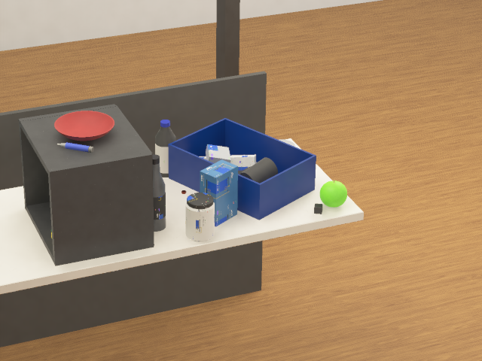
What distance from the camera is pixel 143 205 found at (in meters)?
3.82

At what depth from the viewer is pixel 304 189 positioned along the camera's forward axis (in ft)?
13.68

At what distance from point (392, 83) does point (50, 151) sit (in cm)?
325.3

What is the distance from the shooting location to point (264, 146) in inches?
168.84

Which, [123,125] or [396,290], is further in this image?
[396,290]

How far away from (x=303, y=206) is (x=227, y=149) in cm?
31.7

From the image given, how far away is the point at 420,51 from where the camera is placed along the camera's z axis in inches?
279.35

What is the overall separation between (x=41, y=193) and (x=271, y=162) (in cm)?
70.2

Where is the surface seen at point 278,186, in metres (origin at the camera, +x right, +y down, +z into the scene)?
(0.111, 0.017, 4.058)

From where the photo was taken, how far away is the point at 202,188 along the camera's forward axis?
156.63 inches

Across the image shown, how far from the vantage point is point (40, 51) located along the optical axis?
7029 millimetres

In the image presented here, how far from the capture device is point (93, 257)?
3837 millimetres

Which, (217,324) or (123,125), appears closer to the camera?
(123,125)

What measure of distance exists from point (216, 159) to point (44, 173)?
0.53 metres

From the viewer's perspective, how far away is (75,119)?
3908 mm

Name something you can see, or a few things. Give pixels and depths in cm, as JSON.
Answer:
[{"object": "bottle", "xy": [163, 146], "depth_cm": 421.7}, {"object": "marker", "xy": [77, 147], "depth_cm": 376.3}]

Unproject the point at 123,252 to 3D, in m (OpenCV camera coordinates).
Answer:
(-0.333, 0.205, 3.868)

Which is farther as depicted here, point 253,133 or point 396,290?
point 396,290
